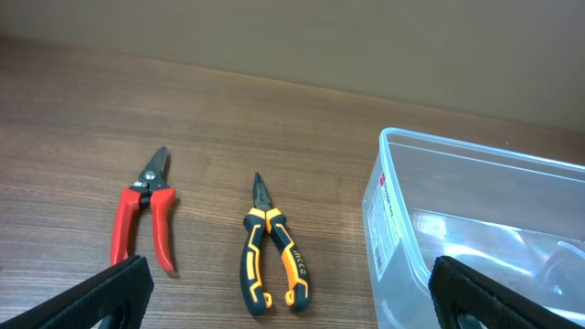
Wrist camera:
**Question:** please estimate depth for the spot at pixel (x=375, y=215)
Use centimeters. No need to be exact.
**Answer:** 29 cm

**Question:** please estimate depth for the spot at pixel (x=269, y=177)
Use centimeters. No need to be exact.
**Answer:** 37 cm

**Question:** please estimate depth for the spot at pixel (x=453, y=315)
Use centimeters. No need to be exact.
**Answer:** 8 cm

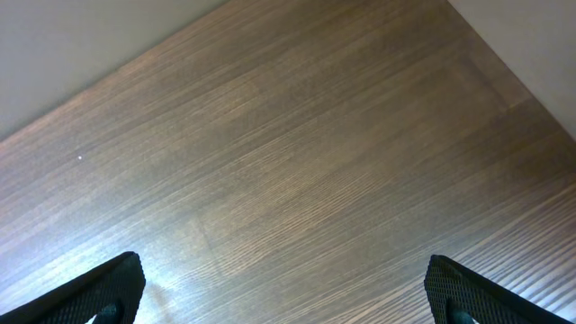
**Question:** please estimate depth for the spot at pixel (x=302, y=247)
Use centimeters. No need to be exact.
**Answer:** 39 cm

**Question:** please estimate depth for the spot at pixel (x=157, y=259)
Use centimeters. No need to be exact.
**Answer:** 41 cm

**Question:** please estimate depth for the spot at pixel (x=439, y=112)
Use centimeters. No need to be exact.
**Answer:** 40 cm

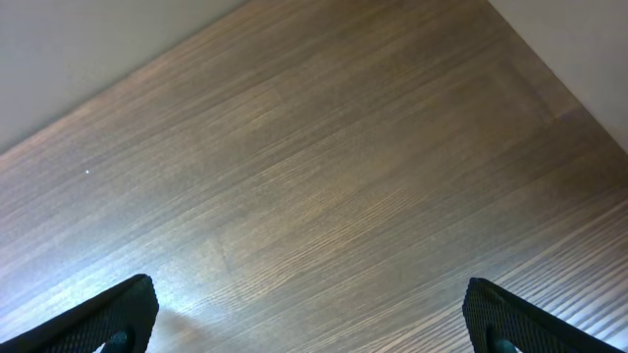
**Question:** please estimate depth for the spot at pixel (x=33, y=265)
Use centimeters. No need to be exact.
**Answer:** 44 cm

**Question:** please estimate depth for the spot at pixel (x=265, y=164)
Use centimeters. No need to be exact.
**Answer:** 43 cm

**Question:** please estimate depth for the spot at pixel (x=101, y=228)
Use centimeters. No need to be exact.
**Answer:** 44 cm

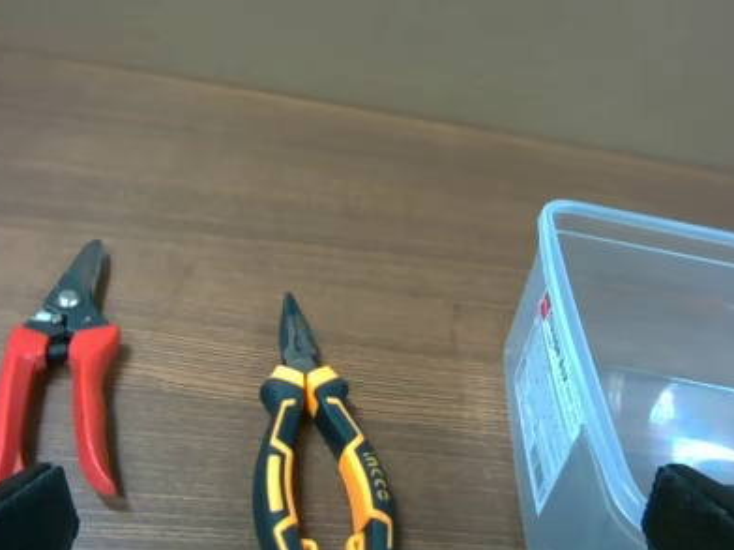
**Question:** please estimate depth for the spot at pixel (x=141, y=545)
Use centimeters. No need to be exact.
**Answer:** 24 cm

**Question:** please estimate depth for the spot at pixel (x=321, y=466)
Use centimeters. No need to be exact.
**Answer:** 28 cm

**Question:** please estimate depth for the spot at pixel (x=160, y=272)
Use centimeters. No need to be exact.
**Answer:** 36 cm

